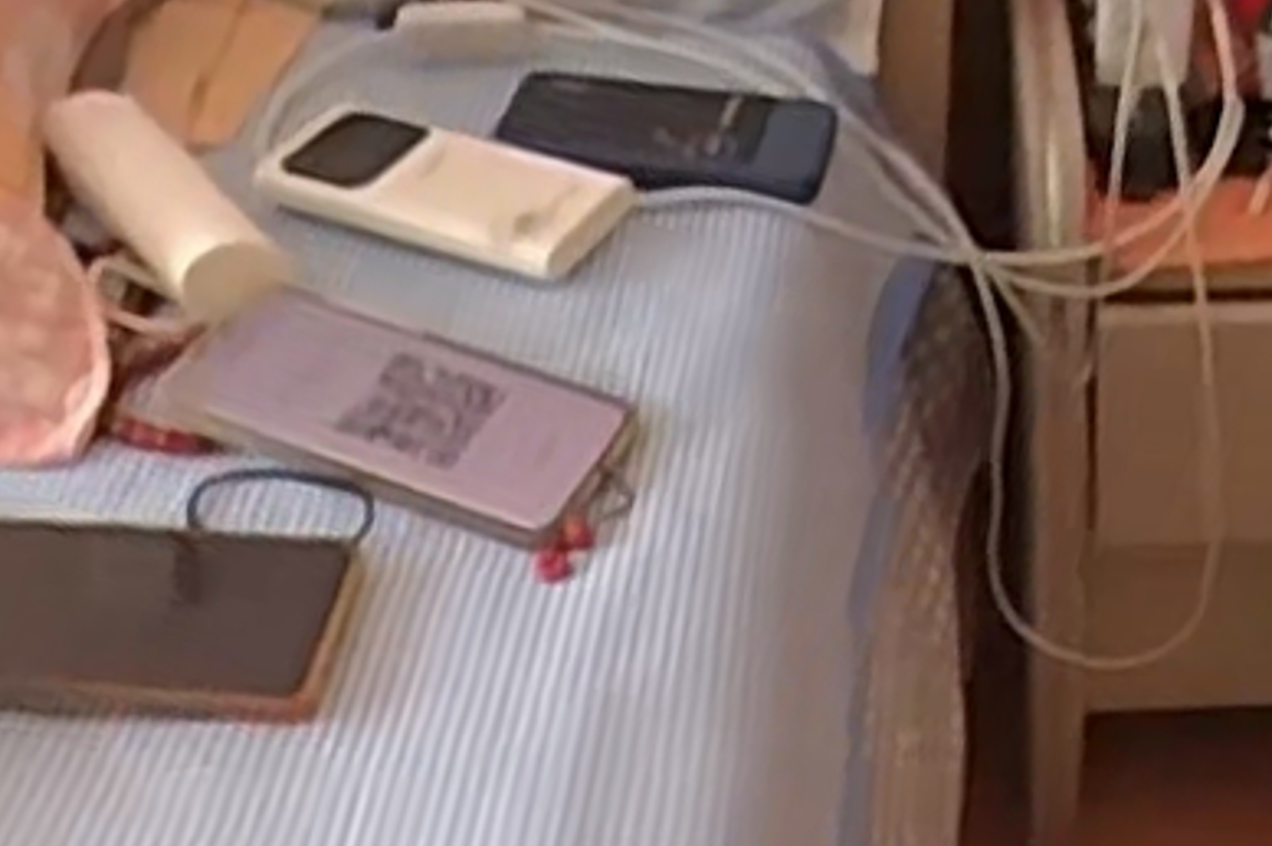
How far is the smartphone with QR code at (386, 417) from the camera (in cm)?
73.0
